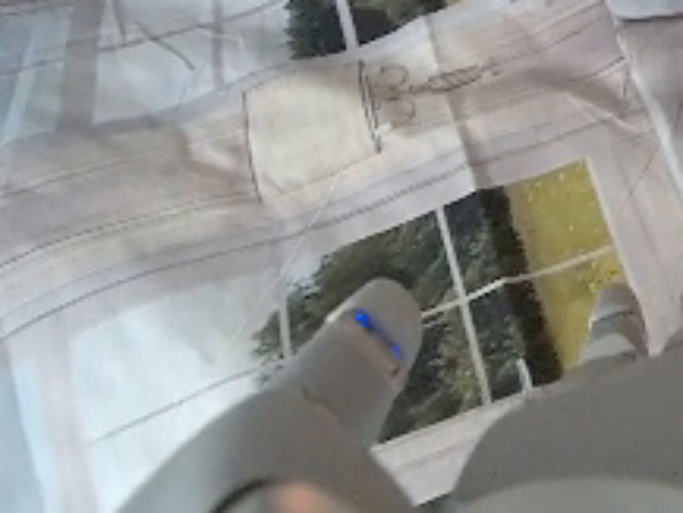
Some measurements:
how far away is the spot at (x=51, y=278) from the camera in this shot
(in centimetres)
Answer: 65.7cm
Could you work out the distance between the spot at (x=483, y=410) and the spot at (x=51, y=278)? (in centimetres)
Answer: 35.7cm
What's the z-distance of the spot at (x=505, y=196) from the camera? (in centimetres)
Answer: 55.1cm
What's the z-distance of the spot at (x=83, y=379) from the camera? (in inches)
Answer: 24.5in
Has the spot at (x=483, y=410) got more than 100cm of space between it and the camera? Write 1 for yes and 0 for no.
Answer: 0
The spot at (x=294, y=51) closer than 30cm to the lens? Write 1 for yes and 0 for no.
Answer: 0
